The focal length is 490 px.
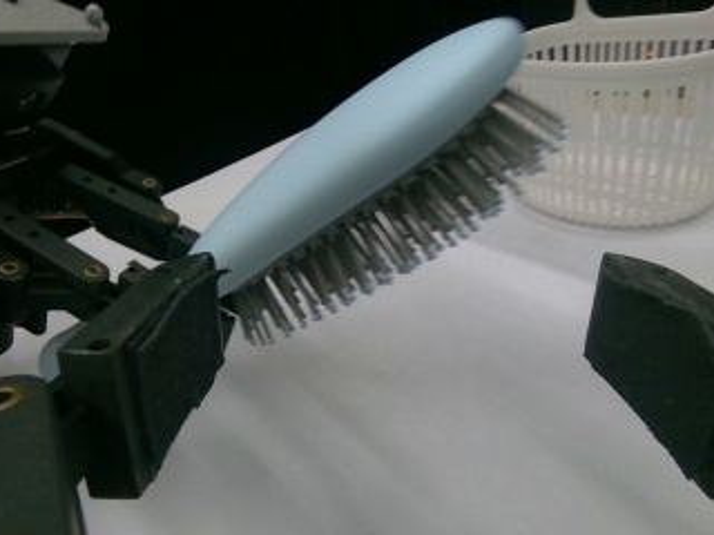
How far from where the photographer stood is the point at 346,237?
13.3 centimetres

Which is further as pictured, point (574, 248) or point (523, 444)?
point (574, 248)

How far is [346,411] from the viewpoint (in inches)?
8.20

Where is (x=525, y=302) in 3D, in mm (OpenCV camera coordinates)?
(84, 17, 241)

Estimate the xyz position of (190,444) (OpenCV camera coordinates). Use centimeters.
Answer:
(-7.2, 7.7, 21.2)

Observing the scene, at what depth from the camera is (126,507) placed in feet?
0.633

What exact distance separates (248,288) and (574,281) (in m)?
0.175

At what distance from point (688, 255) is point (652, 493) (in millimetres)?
141

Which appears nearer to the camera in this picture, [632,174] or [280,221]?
[280,221]

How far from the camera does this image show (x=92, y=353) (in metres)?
0.064

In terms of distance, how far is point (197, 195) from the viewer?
46.9cm

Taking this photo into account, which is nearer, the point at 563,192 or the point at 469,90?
the point at 469,90

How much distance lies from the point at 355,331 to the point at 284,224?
0.440 ft

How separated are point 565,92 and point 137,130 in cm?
94.6

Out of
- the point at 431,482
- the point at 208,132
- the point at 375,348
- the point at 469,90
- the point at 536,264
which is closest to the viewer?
the point at 469,90

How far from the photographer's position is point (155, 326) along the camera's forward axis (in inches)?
2.89

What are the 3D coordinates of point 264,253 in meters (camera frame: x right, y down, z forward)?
(-0.025, -0.004, 0.132)

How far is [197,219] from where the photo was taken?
420mm

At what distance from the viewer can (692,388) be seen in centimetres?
7.3

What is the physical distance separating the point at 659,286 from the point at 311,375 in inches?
6.84

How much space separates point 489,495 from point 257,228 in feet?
0.390

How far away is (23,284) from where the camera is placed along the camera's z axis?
14.8cm

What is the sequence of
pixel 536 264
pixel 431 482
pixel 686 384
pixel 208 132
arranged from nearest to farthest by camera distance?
pixel 686 384, pixel 431 482, pixel 536 264, pixel 208 132
